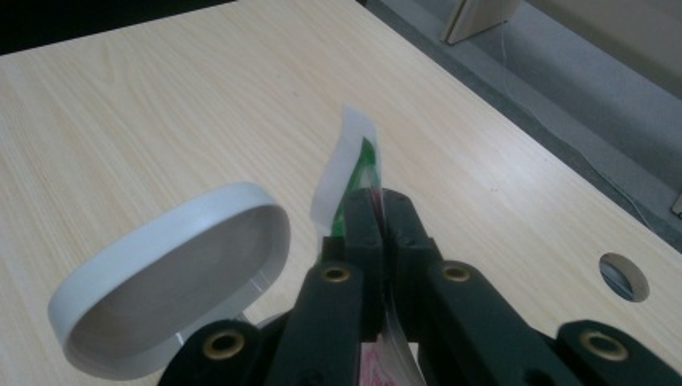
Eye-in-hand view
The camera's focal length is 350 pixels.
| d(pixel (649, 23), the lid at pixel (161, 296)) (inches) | 62 |
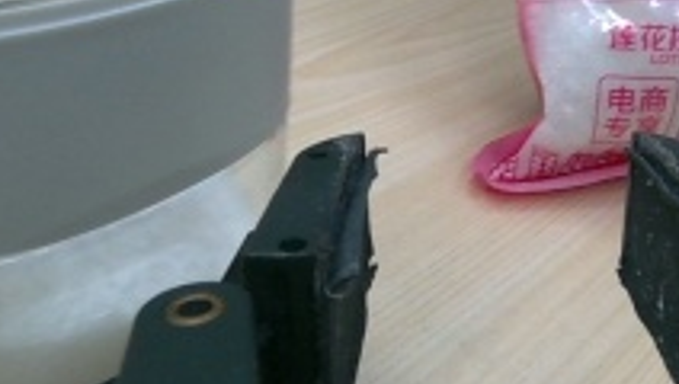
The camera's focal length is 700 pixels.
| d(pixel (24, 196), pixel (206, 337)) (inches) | 2 |
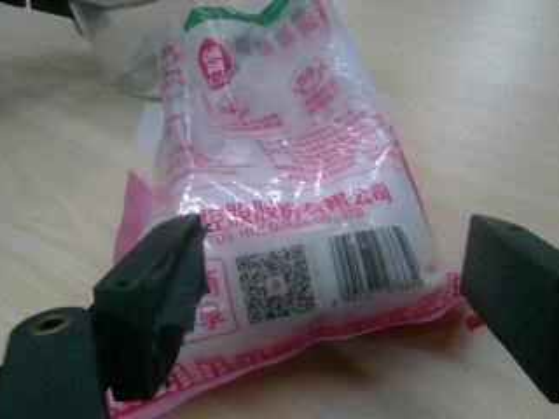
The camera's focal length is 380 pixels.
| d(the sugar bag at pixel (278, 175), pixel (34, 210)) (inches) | 6 |
